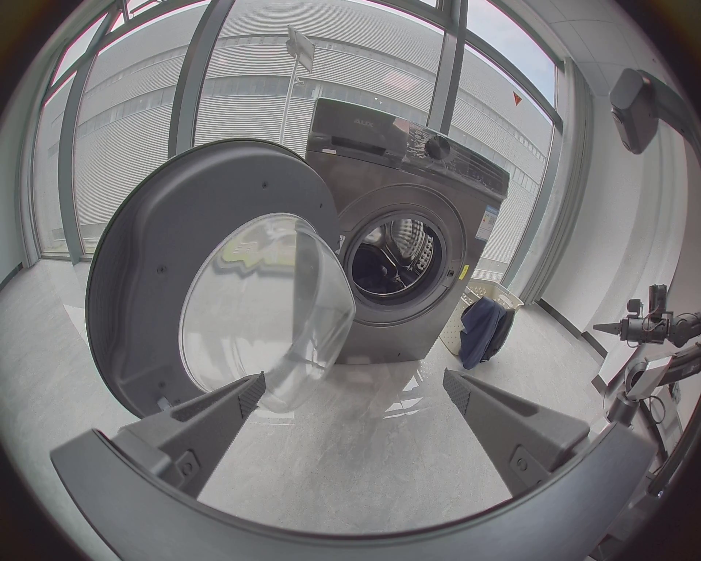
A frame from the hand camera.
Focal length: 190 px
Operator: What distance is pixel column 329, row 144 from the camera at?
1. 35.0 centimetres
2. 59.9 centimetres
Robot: 1
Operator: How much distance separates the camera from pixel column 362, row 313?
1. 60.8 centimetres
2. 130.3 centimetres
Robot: 1
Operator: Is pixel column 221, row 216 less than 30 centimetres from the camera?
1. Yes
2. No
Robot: 1
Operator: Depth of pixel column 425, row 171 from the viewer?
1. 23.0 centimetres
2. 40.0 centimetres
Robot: 2
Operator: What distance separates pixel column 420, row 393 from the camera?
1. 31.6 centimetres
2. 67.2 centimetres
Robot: 2
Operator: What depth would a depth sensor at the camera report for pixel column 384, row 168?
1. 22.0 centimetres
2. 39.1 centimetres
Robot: 2
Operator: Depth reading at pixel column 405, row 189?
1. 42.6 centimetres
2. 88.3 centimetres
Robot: 1
